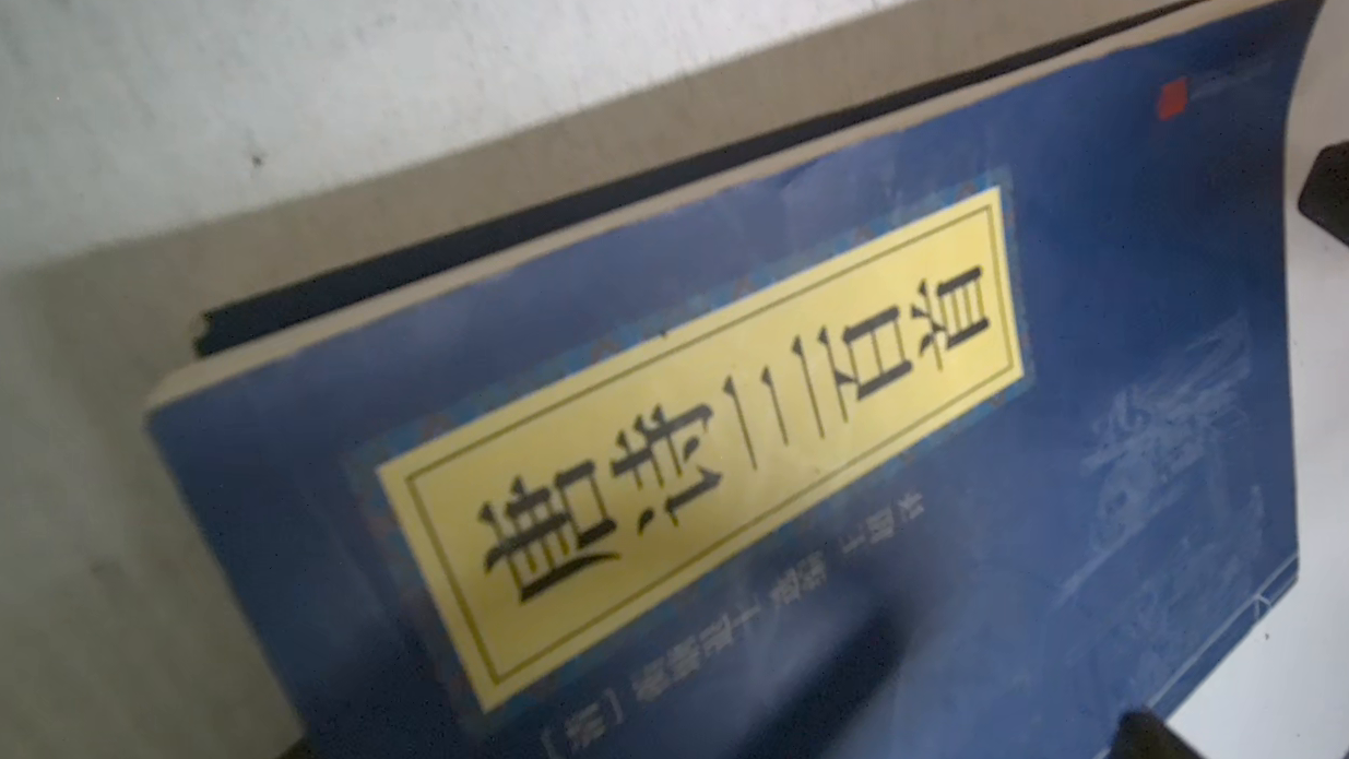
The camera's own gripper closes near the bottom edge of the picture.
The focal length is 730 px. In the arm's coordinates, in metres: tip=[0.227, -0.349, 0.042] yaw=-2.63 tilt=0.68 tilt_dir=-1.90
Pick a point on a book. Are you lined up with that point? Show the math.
Book: pixel (722, 506)
Where the gripper would land if it went straight down: (745, 750)
Gap right in the picture ≈ -0.006 m
Gap up in the picture ≈ 0.032 m
Picture right, in the arm's axes = (cos(yaw), sin(yaw)) = (cos(-2.63), sin(-2.63)) = (-0.872, -0.490)
Picture up, in the arm's axes = (-sin(yaw), cos(yaw)) = (0.490, -0.872)
Move = gap right × picture right + gap up × picture up = -0.006 × (-0.872, -0.490) + 0.032 × (0.490, -0.872) = (0.021, -0.025) m
New position = tip + move = (0.227, -0.349) + (0.021, -0.025) = (0.248, -0.374) m
Length of the move = √(0.021² + (-0.025)²) = 0.033 m
Lined up (within 0.02 m)? 0.033 ≥ 0.02, so no
